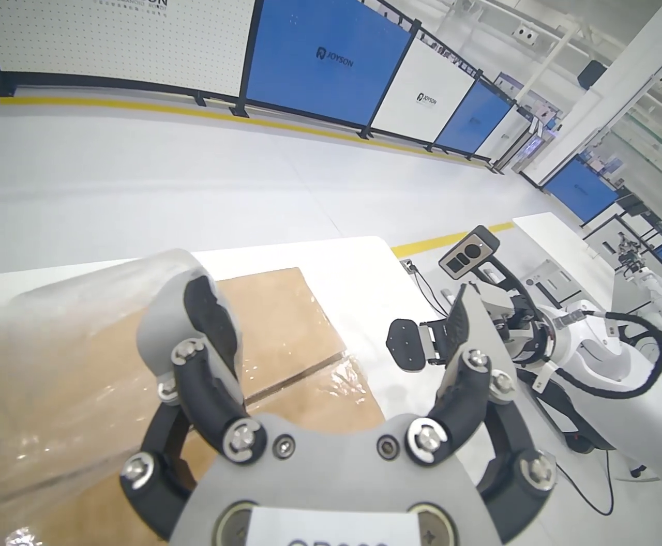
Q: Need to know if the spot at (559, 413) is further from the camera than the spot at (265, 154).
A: No.
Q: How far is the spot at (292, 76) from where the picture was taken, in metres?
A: 2.01
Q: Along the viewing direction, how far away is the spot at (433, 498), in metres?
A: 0.05
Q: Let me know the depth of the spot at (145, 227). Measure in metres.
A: 1.10
